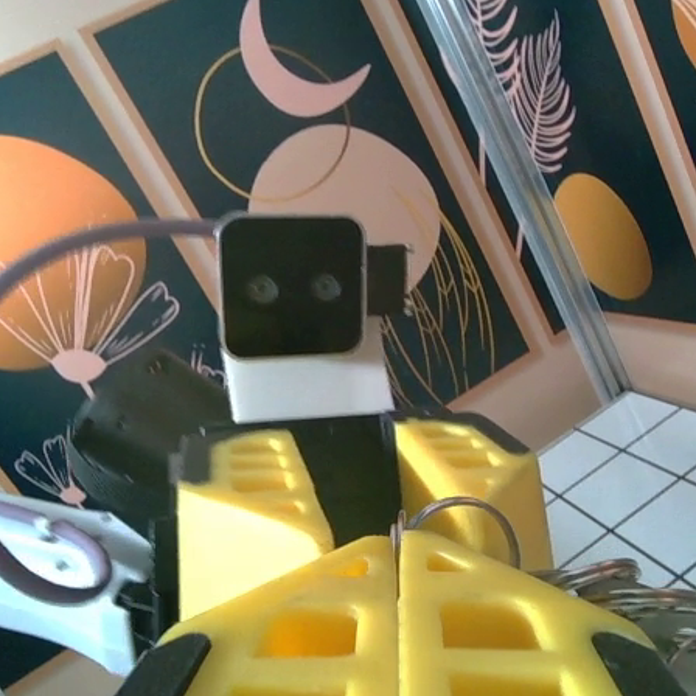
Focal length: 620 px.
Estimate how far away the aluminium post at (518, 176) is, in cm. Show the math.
Actual size ~ 5.5 cm
Endpoints: (501, 185), (539, 167)
Apparent size = sqrt((539 - 501)**2 + (185 - 167)**2) = 42 px
Depth = focal length * actual size / apparent size = 620 * 5.5 / 42 = 81.2 cm
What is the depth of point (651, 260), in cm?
71.6
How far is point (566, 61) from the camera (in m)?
0.662
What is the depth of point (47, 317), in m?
0.706
